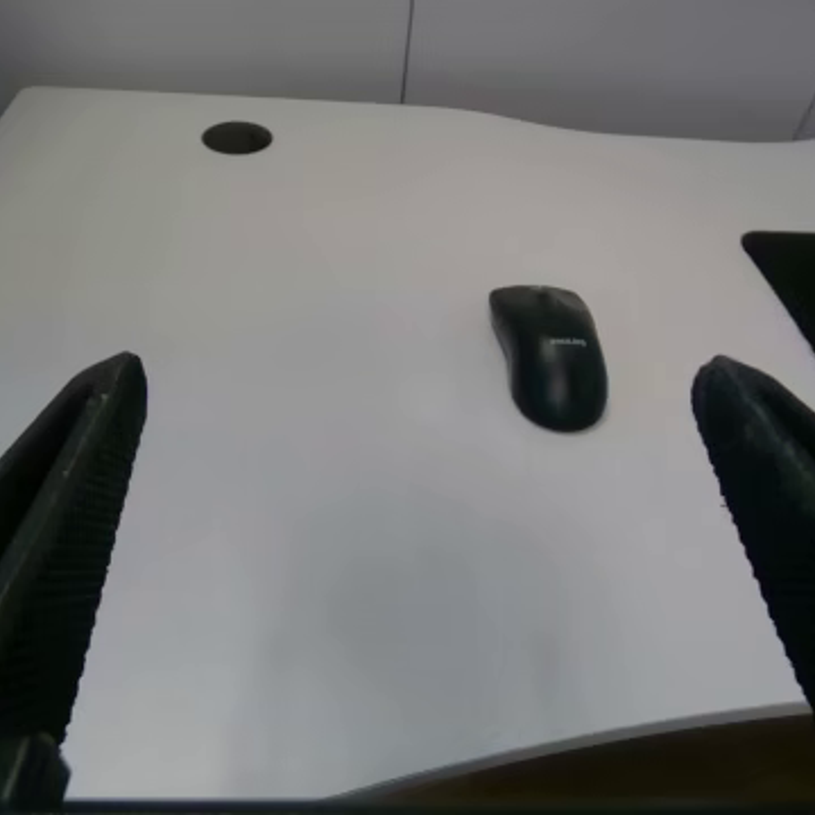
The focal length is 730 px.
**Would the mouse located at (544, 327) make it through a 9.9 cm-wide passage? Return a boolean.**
true

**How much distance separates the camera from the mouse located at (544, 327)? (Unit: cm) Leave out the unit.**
41.9

